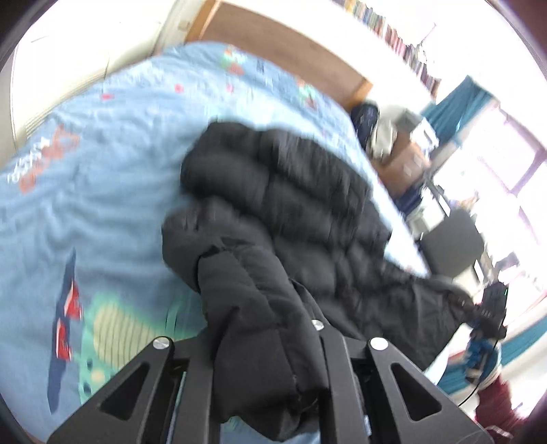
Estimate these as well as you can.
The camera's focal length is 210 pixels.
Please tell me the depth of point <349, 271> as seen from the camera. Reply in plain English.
Approximately 36.0 cm.
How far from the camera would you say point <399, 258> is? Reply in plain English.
It's roughly 66.2 cm from the lens.
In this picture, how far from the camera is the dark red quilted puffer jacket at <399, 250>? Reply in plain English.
I can't see the dark red quilted puffer jacket here.
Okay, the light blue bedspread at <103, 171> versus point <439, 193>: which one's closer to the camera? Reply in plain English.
The light blue bedspread at <103, 171>, I think.
